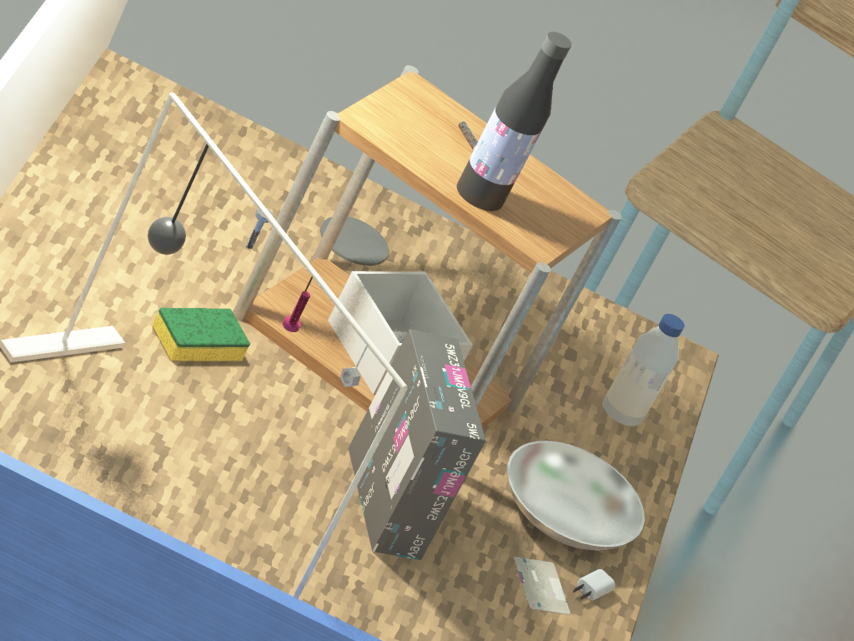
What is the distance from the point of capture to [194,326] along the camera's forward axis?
406.8 cm

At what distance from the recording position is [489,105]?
6.69 meters

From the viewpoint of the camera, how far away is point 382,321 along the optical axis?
4.11m

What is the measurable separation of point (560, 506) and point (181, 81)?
7.775ft

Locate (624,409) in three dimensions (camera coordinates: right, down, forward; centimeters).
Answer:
(25.0, 11.3, 430.8)

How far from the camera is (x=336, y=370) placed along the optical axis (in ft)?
13.57

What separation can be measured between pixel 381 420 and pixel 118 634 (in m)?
0.50

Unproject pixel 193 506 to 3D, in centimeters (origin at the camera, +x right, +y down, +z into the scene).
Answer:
(-26.6, 21.1, 385.8)

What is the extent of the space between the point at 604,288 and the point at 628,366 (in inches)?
81.25

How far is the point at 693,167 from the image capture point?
5.88 metres

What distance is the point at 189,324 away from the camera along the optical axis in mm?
4068

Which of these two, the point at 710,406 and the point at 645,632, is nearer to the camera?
the point at 645,632

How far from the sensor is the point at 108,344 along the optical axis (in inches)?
157.76

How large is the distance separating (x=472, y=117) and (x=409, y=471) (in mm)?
493

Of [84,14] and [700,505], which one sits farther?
[700,505]

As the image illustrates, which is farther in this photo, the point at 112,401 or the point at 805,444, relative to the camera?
the point at 805,444

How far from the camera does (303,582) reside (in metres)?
3.68

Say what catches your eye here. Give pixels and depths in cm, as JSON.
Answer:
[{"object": "card", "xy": [541, 585], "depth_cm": 399.9}, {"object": "bottle", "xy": [513, 129], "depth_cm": 390.1}]
